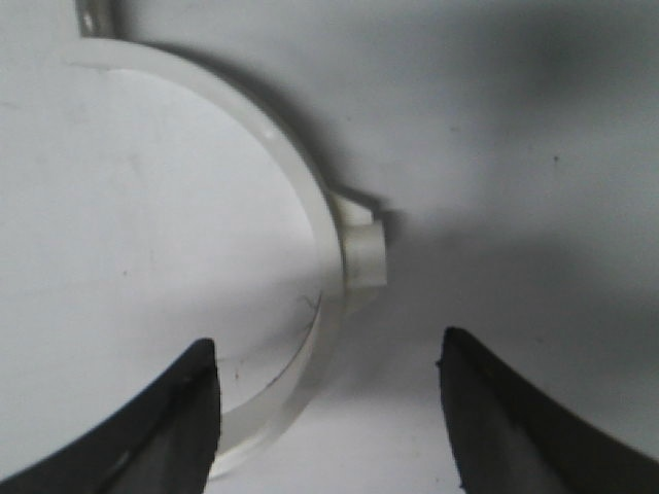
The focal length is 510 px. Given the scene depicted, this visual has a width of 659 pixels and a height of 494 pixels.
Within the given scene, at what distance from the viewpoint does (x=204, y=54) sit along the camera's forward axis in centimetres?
14.4

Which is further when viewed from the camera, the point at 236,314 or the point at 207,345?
the point at 236,314

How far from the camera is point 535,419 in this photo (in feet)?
0.254

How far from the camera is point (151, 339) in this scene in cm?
16.4

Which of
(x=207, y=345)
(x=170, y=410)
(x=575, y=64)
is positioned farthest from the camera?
(x=575, y=64)

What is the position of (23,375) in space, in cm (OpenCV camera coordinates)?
(-9.9, 4.6, 16.8)

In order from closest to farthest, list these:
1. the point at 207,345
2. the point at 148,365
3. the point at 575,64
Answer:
the point at 207,345 → the point at 575,64 → the point at 148,365

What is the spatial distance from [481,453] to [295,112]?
0.100 m

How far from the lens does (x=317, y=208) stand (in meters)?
0.137

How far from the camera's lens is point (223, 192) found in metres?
0.153

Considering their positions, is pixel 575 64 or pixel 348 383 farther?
pixel 348 383

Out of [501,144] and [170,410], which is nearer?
[170,410]

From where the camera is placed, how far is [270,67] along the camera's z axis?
5.70 inches

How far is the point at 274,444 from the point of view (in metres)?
0.170

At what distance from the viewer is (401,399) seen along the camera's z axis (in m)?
0.167

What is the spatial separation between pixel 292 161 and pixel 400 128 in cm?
3.5

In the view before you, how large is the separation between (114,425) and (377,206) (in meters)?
0.097

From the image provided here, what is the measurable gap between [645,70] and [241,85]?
11.3 cm

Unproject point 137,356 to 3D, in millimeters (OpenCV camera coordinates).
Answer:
(-61, 39, 165)

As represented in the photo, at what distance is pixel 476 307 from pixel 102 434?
0.380ft

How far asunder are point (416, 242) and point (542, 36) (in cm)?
6.7

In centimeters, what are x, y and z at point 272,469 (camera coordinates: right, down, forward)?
(-1.8, 8.0, 17.3)

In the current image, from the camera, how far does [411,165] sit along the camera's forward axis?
15.0cm
